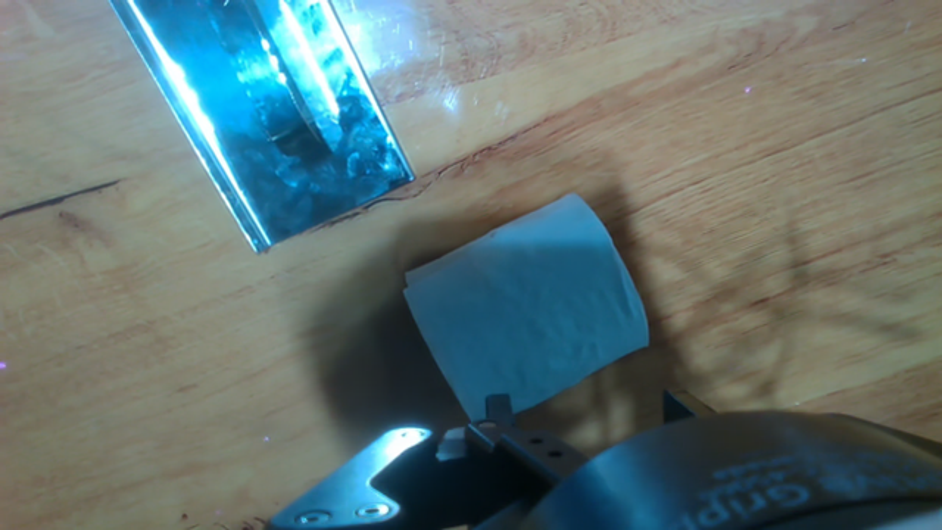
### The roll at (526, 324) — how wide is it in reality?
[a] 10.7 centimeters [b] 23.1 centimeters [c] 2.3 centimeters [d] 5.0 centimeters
a

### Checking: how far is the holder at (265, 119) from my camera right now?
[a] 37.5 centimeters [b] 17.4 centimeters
a

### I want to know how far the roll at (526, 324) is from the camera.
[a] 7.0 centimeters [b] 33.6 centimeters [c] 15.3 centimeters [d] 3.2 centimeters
b

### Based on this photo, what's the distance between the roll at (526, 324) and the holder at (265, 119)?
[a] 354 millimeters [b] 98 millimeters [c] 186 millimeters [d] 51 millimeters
c

